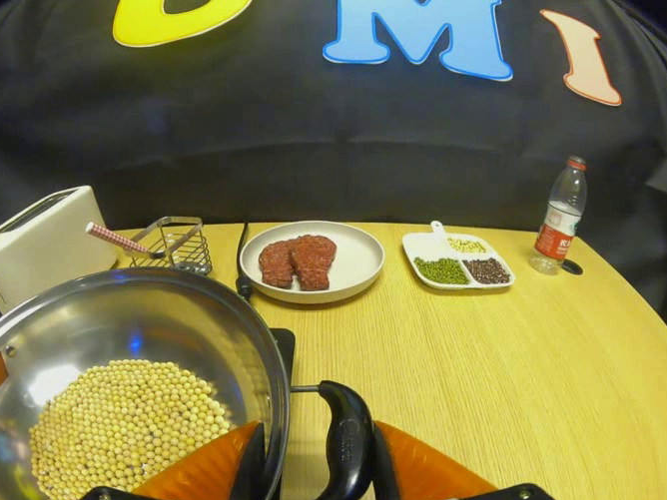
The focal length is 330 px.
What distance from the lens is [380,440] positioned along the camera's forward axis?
0.353ft

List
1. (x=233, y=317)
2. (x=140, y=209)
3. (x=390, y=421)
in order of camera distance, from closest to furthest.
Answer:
(x=233, y=317)
(x=390, y=421)
(x=140, y=209)

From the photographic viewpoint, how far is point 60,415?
0.14m

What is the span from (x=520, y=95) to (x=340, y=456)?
2.235 feet

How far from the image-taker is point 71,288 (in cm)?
20.8

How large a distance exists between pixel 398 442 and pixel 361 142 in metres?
0.54

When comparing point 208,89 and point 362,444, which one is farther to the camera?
point 208,89

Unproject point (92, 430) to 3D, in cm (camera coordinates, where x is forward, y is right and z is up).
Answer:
(14.2, -16.9, -13.7)

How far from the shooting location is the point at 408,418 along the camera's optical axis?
0.811 ft

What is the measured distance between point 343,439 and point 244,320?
10.4cm

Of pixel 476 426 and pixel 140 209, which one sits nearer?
pixel 476 426

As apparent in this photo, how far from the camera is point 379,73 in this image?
48.2 cm

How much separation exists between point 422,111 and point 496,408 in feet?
1.73

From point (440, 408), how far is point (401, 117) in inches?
20.22

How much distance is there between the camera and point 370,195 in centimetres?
60.9

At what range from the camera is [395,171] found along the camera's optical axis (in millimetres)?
580

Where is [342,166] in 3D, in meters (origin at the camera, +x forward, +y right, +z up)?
(0.579, 0.019, 0.177)

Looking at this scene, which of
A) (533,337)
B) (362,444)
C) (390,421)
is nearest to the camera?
(362,444)

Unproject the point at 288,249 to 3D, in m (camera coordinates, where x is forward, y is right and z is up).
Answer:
(0.478, -0.068, 0.002)

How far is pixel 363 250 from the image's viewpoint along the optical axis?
50.6 centimetres

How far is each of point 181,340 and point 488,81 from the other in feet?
2.15

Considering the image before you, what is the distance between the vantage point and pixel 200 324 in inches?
8.48
